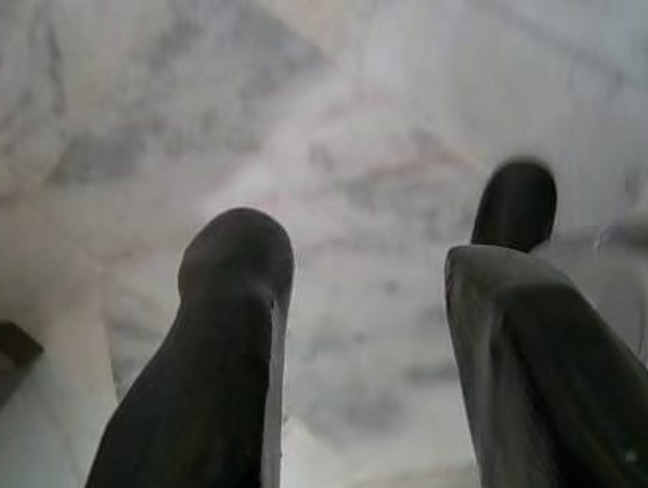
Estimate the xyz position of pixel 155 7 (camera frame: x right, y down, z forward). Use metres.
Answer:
(-0.164, -0.229, 0.628)

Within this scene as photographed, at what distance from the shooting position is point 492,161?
0.610 meters

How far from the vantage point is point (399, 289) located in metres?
0.633

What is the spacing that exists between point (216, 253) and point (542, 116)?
22.45 inches

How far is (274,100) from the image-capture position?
62.5cm

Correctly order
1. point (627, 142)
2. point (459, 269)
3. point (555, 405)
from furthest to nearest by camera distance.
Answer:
1. point (627, 142)
2. point (459, 269)
3. point (555, 405)

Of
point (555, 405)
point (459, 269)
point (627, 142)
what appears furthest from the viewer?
point (627, 142)

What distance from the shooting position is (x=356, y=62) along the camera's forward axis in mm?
612

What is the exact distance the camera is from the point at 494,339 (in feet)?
0.251

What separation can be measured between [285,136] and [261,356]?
0.573 metres

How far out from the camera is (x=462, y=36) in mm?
599

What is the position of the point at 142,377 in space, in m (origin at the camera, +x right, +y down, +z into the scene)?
(-0.018, 0.013, 0.065)

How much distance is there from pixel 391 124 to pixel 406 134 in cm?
1.6

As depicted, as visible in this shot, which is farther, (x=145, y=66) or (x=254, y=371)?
(x=145, y=66)

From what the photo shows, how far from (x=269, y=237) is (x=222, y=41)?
0.571 m

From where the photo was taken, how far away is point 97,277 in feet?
2.187

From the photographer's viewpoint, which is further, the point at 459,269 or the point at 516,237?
the point at 516,237

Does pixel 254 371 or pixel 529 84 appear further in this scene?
pixel 529 84

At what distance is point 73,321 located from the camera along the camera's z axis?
2.220 feet

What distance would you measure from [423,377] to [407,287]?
8.9 cm

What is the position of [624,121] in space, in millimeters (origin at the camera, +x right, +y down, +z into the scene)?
(273, -111, 594)

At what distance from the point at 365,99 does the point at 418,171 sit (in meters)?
0.084

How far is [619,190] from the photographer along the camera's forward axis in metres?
0.601
